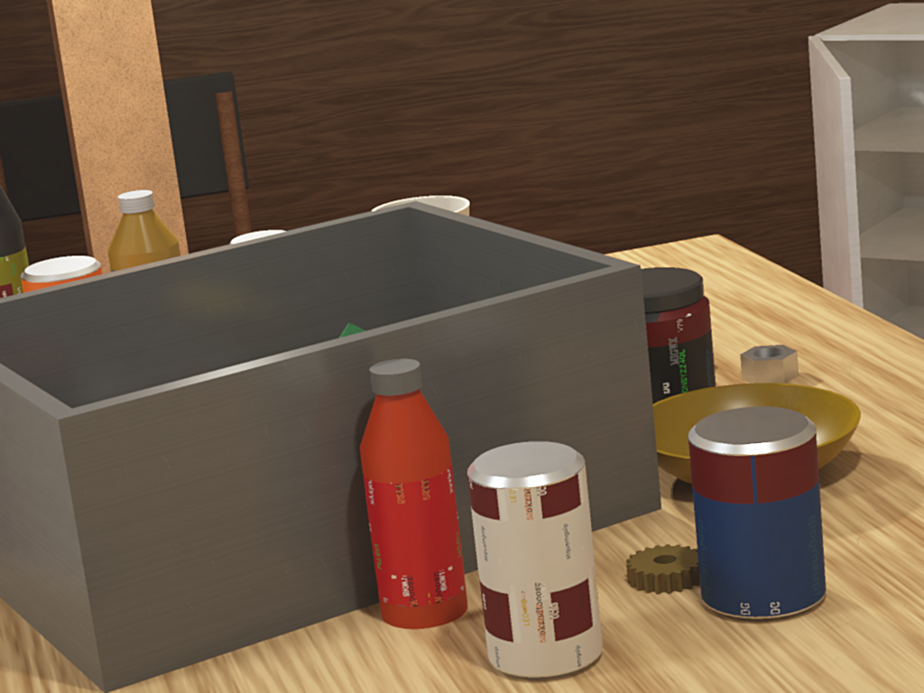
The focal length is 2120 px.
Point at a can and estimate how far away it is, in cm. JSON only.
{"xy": [758, 512], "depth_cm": 121.4}
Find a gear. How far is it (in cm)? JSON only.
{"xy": [663, 568], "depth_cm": 129.6}
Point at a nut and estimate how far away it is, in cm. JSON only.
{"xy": [769, 364], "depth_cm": 164.4}
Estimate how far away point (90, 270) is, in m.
1.744
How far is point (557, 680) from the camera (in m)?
1.194
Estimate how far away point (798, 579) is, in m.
1.231
